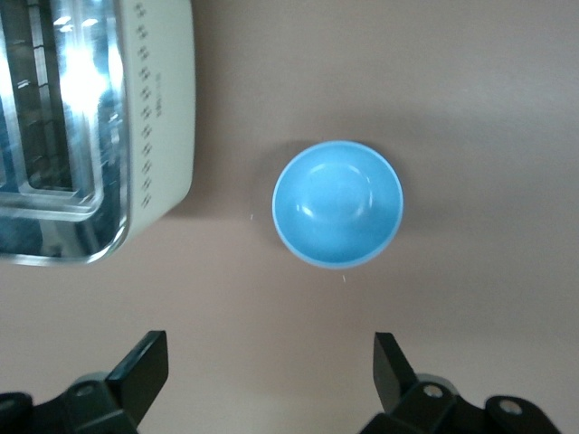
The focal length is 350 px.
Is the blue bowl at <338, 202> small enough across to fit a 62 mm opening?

no

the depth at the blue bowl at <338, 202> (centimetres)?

39.3 cm

